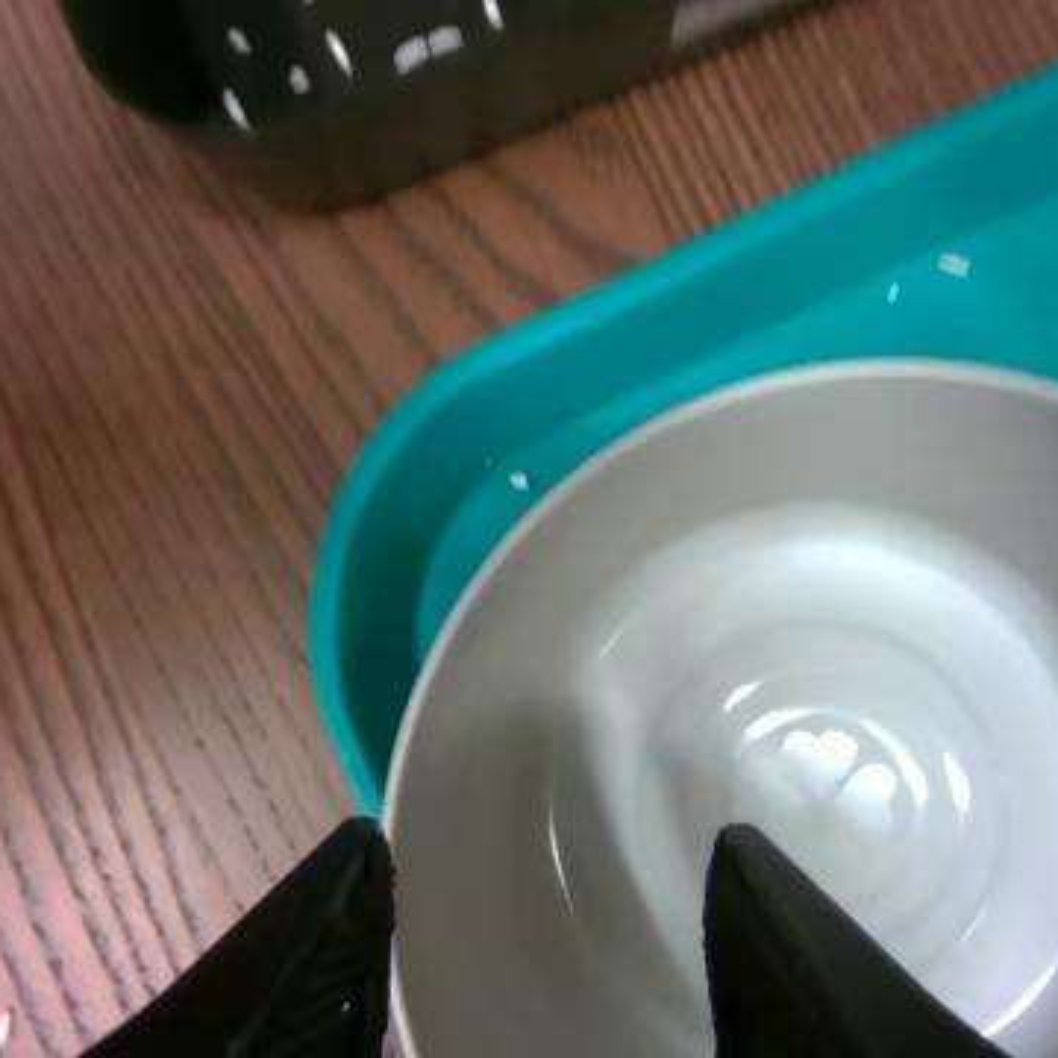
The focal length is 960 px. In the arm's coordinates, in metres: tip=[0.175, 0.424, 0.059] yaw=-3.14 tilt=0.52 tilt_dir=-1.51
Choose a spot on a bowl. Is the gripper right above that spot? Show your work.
Bowl: pixel (900, 618)
Spot straight below the gripper: (556, 780)
Error right in the image ≈ 0.055 m
Error up in the image ≈ 0.025 m
Image right, in the arm's axes = (cos(yaw), sin(yaw)) = (cos(-3.14), sin(-3.14)) = (-1.000, -0.002)
Image up, in the arm's axes = (-sin(yaw), cos(yaw)) = (0.002, -1.000)
Move = error right × image right + error up × image up = 0.055 × (-1.000, -0.002) + 0.025 × (0.002, -1.000) = (-0.055, -0.025) m
Goal = tip + move = (0.175, 0.424) + (-0.055, -0.025) = (0.120, 0.399) m
Distance to move = √((-0.055)² + (-0.025)²) = 0.060 m
Lined up (within 0.02 m)? 0.060 ≥ 0.02, so no
